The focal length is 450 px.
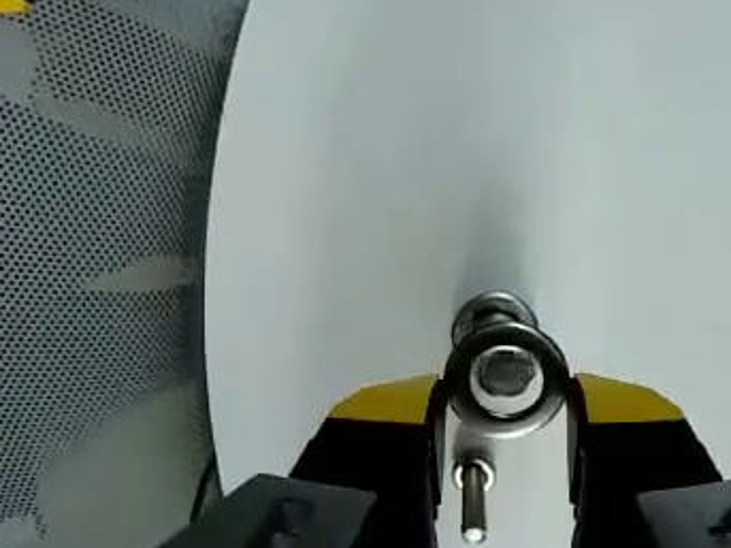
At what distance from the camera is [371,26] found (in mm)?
195

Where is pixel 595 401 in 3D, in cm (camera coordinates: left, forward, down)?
(-4.9, 9.0, 3.1)

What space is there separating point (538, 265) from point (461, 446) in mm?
93

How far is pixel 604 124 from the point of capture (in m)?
0.171

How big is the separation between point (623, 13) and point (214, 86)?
222 millimetres

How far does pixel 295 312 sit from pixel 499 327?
0.113 meters

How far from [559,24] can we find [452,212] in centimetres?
10.3

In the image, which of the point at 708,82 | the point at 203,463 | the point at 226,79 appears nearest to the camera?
the point at 708,82

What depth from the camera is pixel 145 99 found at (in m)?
0.201

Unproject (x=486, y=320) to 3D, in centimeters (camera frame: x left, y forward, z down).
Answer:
(-4.6, 17.1, 1.9)

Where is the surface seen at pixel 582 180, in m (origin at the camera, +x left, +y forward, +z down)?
(-0.093, 0.176, -0.039)

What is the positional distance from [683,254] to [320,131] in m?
0.178

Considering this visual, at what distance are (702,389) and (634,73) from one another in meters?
0.159

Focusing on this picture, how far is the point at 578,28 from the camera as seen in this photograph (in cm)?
17.0

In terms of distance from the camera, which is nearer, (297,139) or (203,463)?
(297,139)

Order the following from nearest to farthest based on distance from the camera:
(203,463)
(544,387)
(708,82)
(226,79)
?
(544,387) < (708,82) < (226,79) < (203,463)

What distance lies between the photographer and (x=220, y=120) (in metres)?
0.242

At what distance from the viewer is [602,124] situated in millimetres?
171

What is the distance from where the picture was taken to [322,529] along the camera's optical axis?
0.059 metres

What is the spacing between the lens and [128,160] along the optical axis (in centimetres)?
20.5

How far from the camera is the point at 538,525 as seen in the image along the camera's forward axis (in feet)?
0.639

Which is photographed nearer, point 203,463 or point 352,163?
point 352,163
